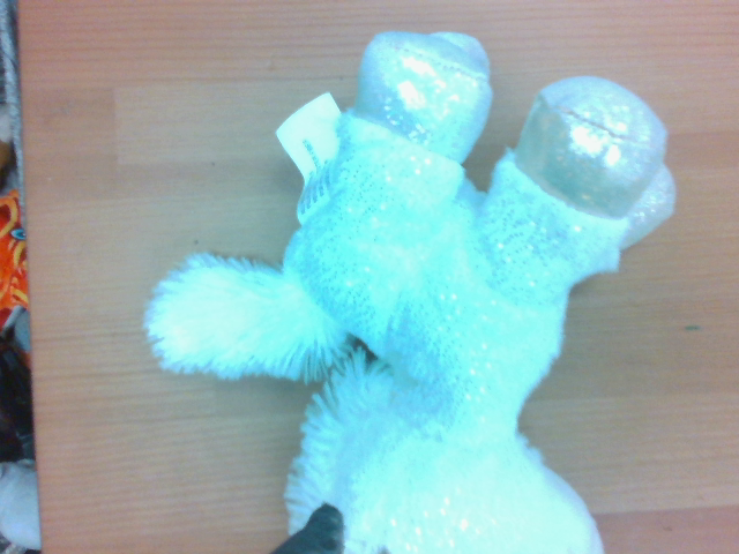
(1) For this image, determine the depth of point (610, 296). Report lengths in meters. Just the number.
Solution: 0.276
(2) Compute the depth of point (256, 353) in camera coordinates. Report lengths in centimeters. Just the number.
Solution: 25.0
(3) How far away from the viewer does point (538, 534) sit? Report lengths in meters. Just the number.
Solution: 0.215
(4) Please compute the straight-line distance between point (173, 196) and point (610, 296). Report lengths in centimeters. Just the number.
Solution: 17.5
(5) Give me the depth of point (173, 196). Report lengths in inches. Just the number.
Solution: 10.8
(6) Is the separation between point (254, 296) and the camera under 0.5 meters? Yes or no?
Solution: Yes
